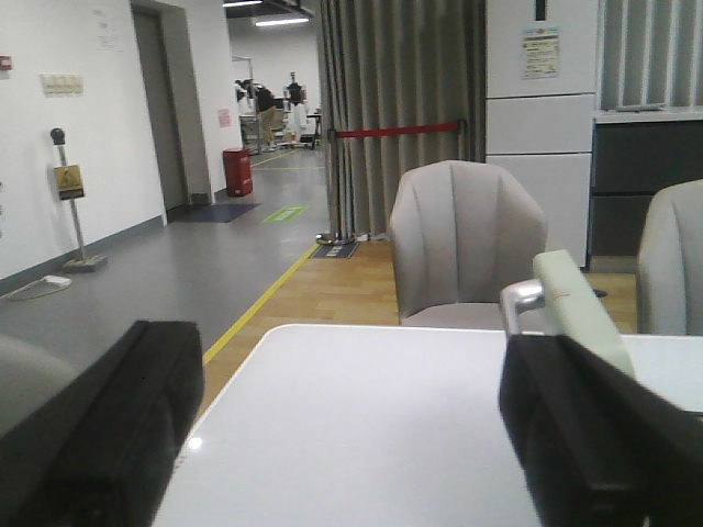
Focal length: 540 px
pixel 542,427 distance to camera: 3.4 inches
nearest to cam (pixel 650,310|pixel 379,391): pixel 379,391
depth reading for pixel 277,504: 21.7 inches
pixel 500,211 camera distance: 67.6 inches
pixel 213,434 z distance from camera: 26.5 inches
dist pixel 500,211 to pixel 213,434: 50.0 inches
